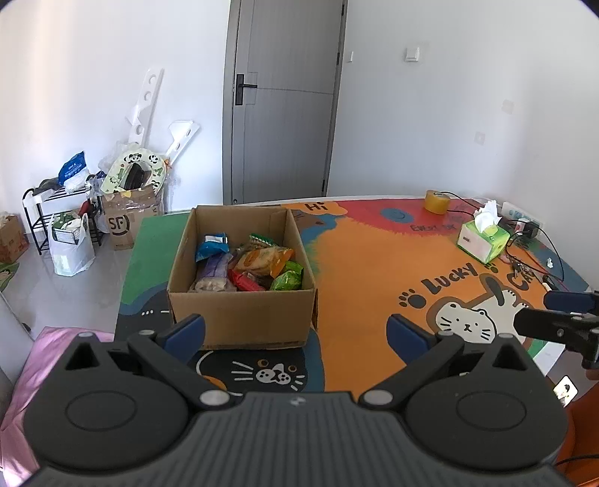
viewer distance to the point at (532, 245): 0.66 metres.
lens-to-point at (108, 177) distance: 1.35 metres.
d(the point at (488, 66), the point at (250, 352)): 1.30 metres.
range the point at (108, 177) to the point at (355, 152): 1.64 metres.
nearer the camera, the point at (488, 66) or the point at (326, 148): The point at (488, 66).
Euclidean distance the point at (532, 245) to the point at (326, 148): 1.78 metres.
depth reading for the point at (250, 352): 0.32 metres.
